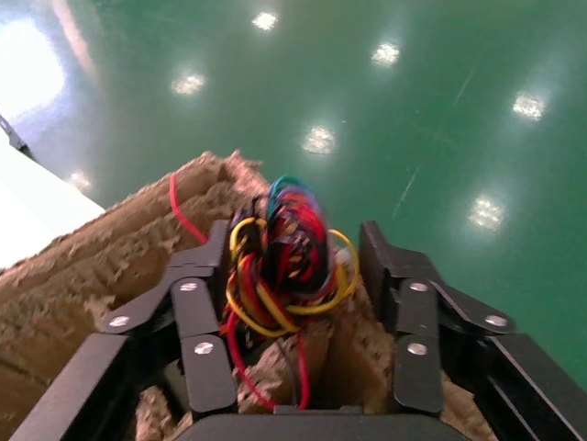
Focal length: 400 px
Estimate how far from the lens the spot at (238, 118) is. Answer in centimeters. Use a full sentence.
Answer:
The depth of the spot at (238, 118) is 173.3 centimeters.
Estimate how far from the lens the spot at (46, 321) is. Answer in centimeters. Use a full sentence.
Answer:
The depth of the spot at (46, 321) is 19.0 centimeters.
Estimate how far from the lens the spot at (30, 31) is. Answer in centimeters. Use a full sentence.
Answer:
The depth of the spot at (30, 31) is 221.9 centimeters.
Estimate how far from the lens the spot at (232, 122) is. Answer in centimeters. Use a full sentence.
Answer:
The depth of the spot at (232, 122) is 171.8 centimeters.
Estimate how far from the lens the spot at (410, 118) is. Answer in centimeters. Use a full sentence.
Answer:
The depth of the spot at (410, 118) is 165.9 centimeters.
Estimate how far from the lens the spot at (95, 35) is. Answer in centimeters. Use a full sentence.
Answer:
The depth of the spot at (95, 35) is 217.0 centimeters.
